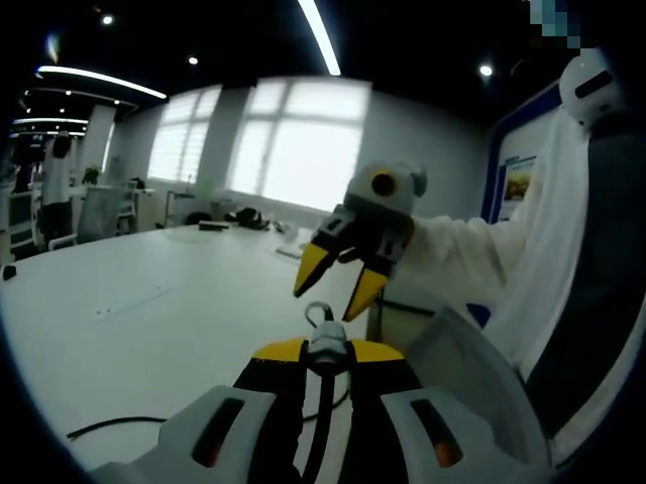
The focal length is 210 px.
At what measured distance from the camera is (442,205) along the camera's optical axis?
2172 millimetres

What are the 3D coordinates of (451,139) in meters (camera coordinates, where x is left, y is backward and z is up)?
(-1.498, -1.998, 1.238)

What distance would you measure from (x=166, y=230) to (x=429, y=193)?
2.488m

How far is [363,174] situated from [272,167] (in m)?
2.572

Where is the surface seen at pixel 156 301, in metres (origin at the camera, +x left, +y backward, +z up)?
(0.460, -0.429, -0.160)

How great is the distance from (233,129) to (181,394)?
312.3 cm

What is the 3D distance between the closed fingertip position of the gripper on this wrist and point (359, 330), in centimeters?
51.8

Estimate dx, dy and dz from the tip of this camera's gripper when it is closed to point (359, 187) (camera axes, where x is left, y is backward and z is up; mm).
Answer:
(-33, -106, 119)

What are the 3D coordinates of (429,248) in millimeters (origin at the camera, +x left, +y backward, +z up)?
(-153, -289, -8)

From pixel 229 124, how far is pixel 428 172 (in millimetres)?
2735

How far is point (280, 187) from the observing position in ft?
8.369

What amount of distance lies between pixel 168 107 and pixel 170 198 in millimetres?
2077

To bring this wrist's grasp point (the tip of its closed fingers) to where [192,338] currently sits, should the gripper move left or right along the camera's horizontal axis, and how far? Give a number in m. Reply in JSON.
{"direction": "left", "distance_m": 0.300}

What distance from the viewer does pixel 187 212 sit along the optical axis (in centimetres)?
140.4

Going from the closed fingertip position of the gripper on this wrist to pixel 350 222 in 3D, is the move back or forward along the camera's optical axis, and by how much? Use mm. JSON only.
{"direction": "forward", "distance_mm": 101}

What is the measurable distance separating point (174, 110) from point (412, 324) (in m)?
5.140

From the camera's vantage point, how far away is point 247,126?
247.1 centimetres

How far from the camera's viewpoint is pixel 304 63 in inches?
81.34

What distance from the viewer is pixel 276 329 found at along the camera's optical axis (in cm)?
50.6

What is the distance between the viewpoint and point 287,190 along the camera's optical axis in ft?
8.343

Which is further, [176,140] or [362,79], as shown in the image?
[176,140]

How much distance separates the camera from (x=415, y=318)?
2364mm

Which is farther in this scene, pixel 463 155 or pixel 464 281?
pixel 463 155

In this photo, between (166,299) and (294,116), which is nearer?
(166,299)

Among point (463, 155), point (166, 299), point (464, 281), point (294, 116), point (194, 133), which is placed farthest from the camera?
point (194, 133)

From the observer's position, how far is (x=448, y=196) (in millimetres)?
2136

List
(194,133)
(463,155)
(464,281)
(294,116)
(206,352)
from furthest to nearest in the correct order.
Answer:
(194,133) → (294,116) → (463,155) → (206,352) → (464,281)
